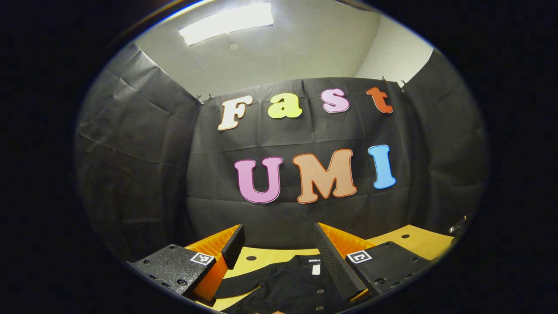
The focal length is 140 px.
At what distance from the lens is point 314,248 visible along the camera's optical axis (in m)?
0.599

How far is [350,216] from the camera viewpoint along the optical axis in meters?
0.601

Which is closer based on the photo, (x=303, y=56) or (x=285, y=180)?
(x=285, y=180)

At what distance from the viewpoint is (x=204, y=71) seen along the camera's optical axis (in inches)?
66.85

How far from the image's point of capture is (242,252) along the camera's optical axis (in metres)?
0.586

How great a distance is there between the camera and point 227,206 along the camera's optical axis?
74.9 cm

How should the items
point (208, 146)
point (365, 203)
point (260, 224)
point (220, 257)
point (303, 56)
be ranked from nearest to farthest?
1. point (220, 257)
2. point (365, 203)
3. point (260, 224)
4. point (208, 146)
5. point (303, 56)

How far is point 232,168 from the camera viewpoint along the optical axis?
2.704ft

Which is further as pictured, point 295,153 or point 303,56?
point 303,56

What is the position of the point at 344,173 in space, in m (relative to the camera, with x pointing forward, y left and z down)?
(0.657, -0.340, 0.087)

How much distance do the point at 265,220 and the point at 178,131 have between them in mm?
912

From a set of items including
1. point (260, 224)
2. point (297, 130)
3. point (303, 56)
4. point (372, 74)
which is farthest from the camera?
point (303, 56)

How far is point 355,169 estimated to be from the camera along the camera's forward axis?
65.0 centimetres

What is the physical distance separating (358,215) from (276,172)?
0.535 metres

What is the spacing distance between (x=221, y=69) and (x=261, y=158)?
2153 millimetres

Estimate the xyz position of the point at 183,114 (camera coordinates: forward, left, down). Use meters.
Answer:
(0.858, 0.759, -0.399)

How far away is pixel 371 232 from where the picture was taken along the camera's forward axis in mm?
543

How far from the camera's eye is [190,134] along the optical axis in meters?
0.953

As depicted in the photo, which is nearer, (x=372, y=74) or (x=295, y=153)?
(x=295, y=153)

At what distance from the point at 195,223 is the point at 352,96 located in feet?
4.894

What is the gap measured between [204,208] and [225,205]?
0.591ft

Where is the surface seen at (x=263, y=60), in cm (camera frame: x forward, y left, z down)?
(166.2, 24.6, -177.5)

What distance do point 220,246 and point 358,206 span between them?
2.377 feet
